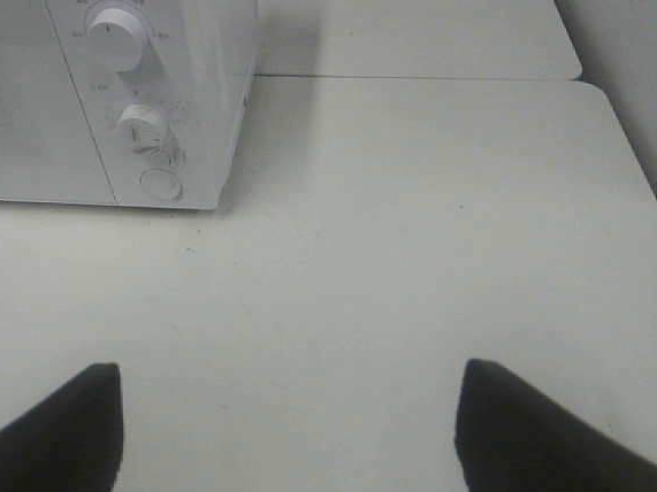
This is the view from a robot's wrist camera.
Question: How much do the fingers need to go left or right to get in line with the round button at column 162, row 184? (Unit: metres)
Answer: left 0.100 metres

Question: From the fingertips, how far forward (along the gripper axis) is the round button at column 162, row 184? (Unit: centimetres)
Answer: 38.7 centimetres

